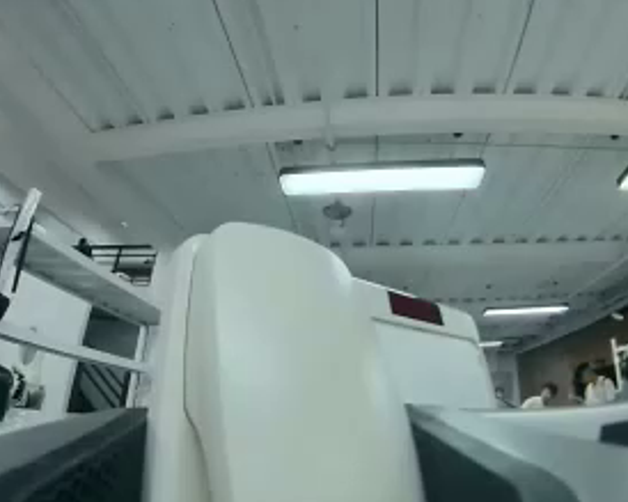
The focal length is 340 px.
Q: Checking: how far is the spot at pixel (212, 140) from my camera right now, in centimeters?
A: About 188.5 cm.
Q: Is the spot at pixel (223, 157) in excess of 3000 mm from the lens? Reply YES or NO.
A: NO.
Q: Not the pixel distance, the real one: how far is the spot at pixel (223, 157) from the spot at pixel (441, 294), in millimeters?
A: About 3685 mm.
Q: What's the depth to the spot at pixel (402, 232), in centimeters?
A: About 326.3 cm.
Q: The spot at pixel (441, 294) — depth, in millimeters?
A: About 4791 mm.
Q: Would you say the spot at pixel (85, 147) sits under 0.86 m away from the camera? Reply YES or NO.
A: NO.
